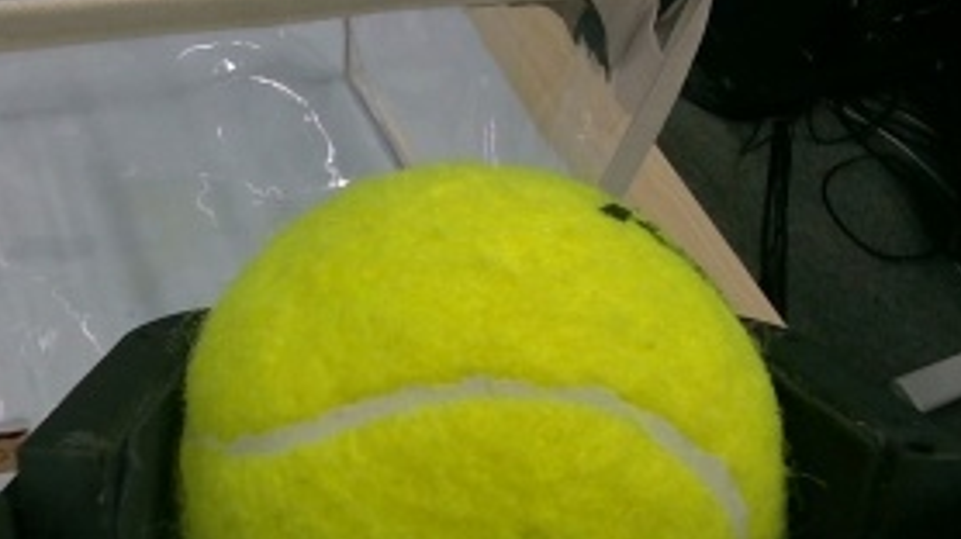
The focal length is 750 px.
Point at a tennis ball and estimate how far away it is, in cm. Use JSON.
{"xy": [482, 464], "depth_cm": 6.0}
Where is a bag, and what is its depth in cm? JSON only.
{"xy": [74, 84], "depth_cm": 40.2}
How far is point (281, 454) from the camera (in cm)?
6.5
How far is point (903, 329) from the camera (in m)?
1.343
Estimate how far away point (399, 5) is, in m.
0.170
